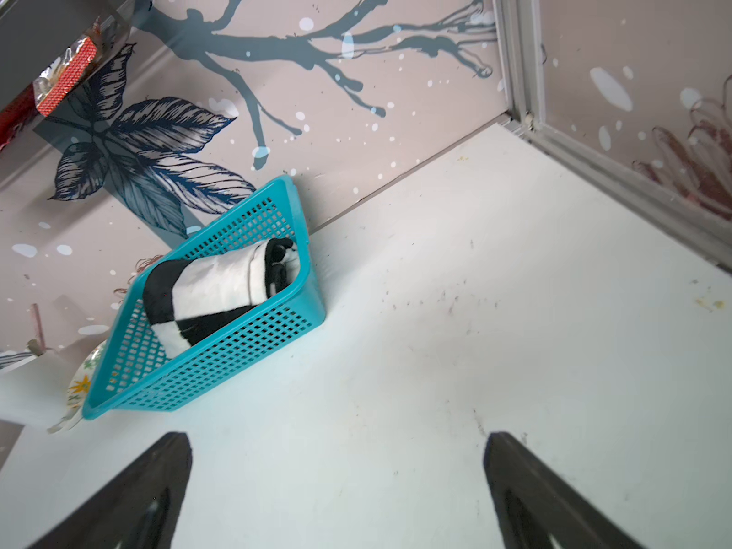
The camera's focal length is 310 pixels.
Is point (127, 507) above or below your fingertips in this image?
Below.
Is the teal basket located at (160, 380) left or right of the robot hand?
Left.
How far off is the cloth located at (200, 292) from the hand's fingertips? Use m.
Approx. 0.379 m.
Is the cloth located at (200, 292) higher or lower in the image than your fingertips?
Higher.
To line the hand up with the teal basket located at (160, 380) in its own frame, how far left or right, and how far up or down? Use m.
Left by 0.227 m, down by 0.209 m.
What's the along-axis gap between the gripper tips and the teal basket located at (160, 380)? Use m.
Approx. 0.235 m.
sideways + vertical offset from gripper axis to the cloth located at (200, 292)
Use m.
Left by 0.186 m, down by 0.126 m.
